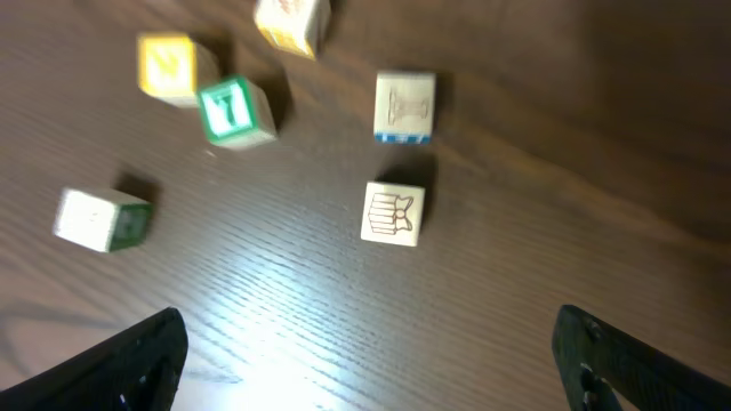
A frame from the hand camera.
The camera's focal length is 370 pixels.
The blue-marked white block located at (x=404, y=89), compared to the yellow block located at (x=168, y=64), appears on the right side in the image.
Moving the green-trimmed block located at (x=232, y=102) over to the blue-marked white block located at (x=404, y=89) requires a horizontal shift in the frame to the right.
